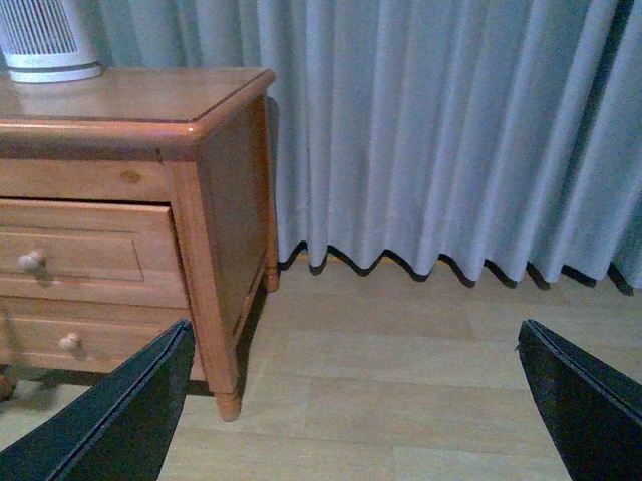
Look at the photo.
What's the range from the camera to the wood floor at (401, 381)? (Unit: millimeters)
756 millimetres
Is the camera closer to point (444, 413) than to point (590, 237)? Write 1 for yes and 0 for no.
1
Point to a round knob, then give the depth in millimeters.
(31, 262), 496 millimetres
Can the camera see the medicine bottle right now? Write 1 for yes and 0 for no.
0
